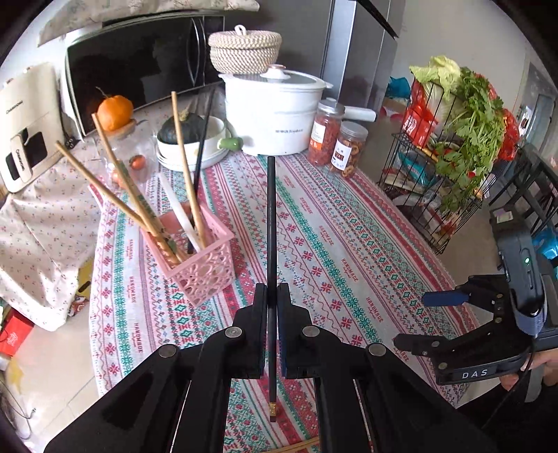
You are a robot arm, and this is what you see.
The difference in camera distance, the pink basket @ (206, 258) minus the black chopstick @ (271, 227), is 0.067 m.
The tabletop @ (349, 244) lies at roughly 0.340 m from the camera.
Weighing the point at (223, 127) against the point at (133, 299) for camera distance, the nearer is the point at (133, 299).
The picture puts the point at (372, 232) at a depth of 0.360 m.
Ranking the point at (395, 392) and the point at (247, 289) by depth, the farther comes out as the point at (247, 289).
